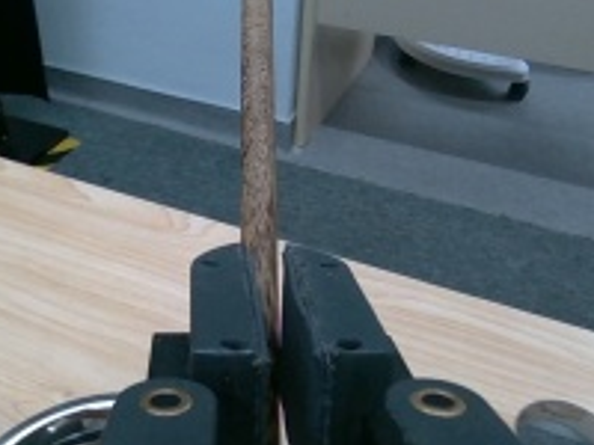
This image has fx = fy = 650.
What is the depth value of the surface at 203,16, in centimeters? Just the number. -> 154
Give an estimate of the distance between the surface at 203,16 and the surface at 515,31. (Unit: centimeters) Just the number. -> 68
Work out which of the surface at 515,31 and the surface at 435,176 is closer to the camera. -> surface at 515,31
distance camera the surface at 506,84
(Unit: centimeters) Just the number. -> 195
Tell me the distance from the viewpoint to the surface at 78,69. (Unit: centimeters) Just the number. -> 178
